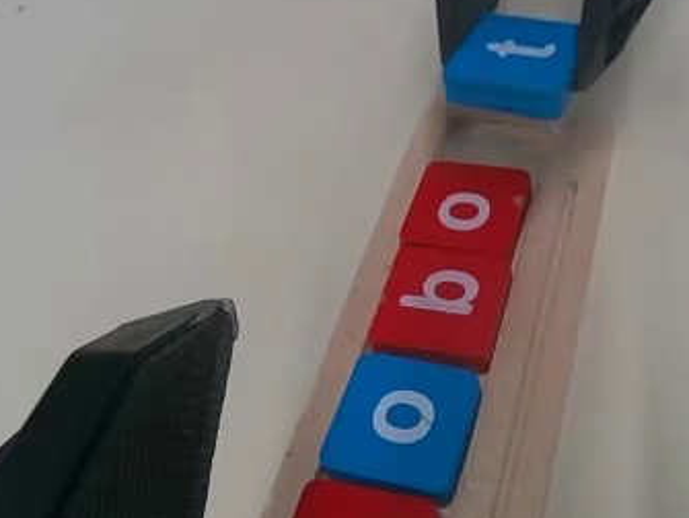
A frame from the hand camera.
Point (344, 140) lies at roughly 26 centimetres from the camera.
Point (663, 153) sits 22 centimetres from the camera.
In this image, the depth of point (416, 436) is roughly 18 centimetres.
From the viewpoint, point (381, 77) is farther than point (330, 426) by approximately 8 centimetres.
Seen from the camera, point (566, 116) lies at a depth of 24 centimetres.
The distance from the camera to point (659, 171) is 22 centimetres.
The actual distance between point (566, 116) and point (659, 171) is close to 3 centimetres.
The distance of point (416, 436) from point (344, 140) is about 11 centimetres.
